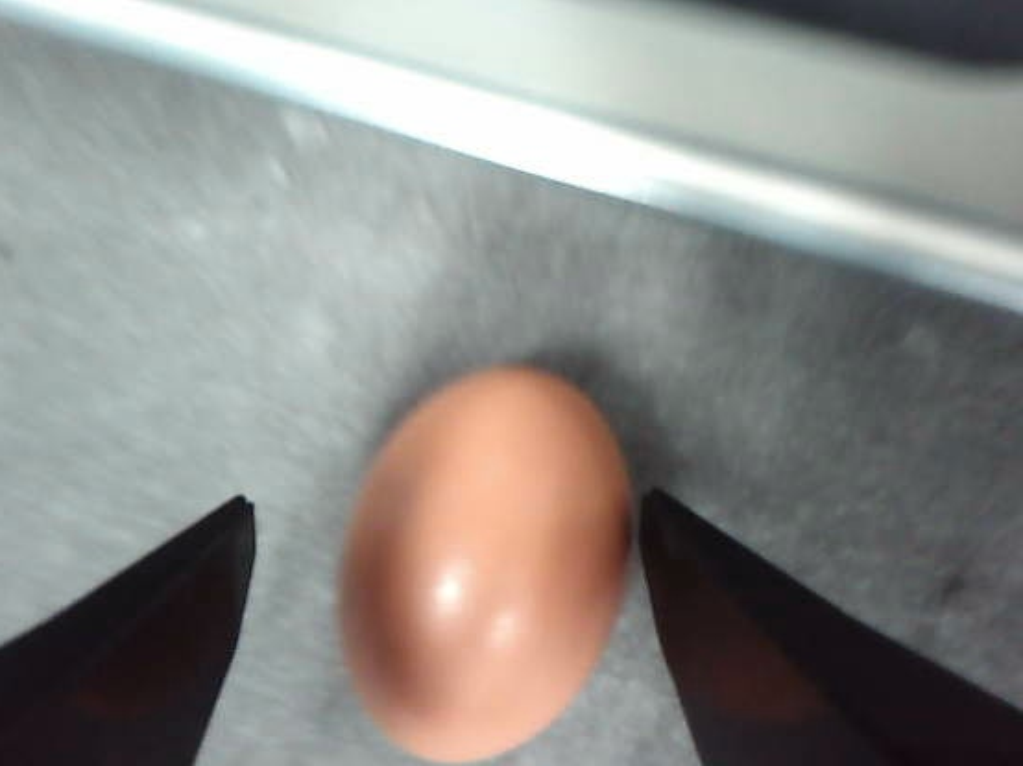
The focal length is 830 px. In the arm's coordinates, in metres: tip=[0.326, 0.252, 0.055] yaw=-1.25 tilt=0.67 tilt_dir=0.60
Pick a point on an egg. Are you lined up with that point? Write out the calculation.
Egg: at (492, 534)
Going straight down, the gripper lands at: (453, 520)
Error right in the image ≈ 0.007 m
Error up in the image ≈ -0.002 m
Image right, in the arm's axes = (cos(yaw), sin(yaw)) = (cos(-1.25), sin(-1.25)) = (0.315, -0.949)
Image up, in the arm's axes = (-sin(yaw), cos(yaw)) = (0.949, 0.315)
Move = error right · image right + error up · image up = 0.007 · (0.315, -0.949) + (-0.002) · (0.949, 0.315) = (0.000, -0.007) m
Goal = tip + move = (0.326, 0.252) + (0.000, -0.007) = (0.326, 0.245) m
Distance to move = √(0.000² + (-0.007)²) = 0.007 m
Lined up (within 0.02 m)? 0.007 < 0.02, so yes
